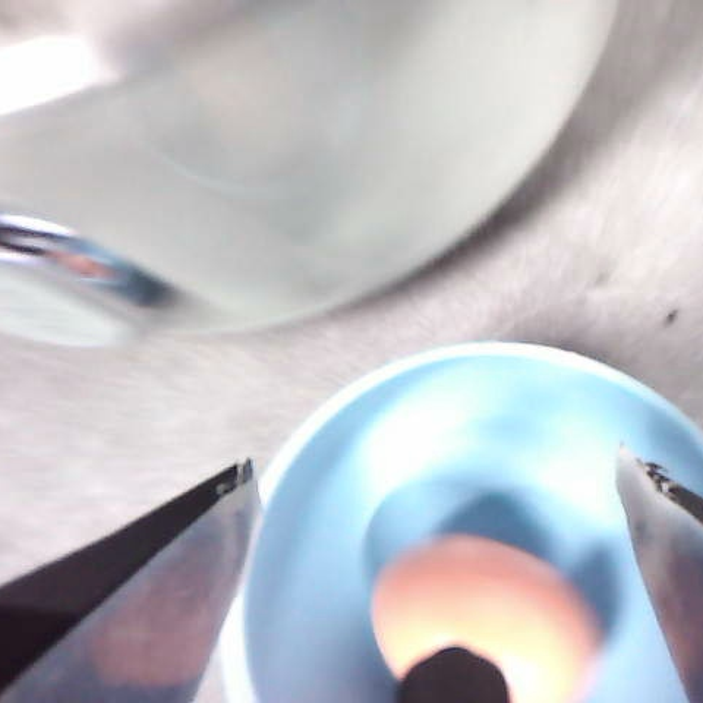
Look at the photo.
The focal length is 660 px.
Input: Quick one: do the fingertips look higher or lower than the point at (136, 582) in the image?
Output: Higher
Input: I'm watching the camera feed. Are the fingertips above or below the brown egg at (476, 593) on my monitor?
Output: Above
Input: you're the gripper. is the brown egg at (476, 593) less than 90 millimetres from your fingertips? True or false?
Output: True
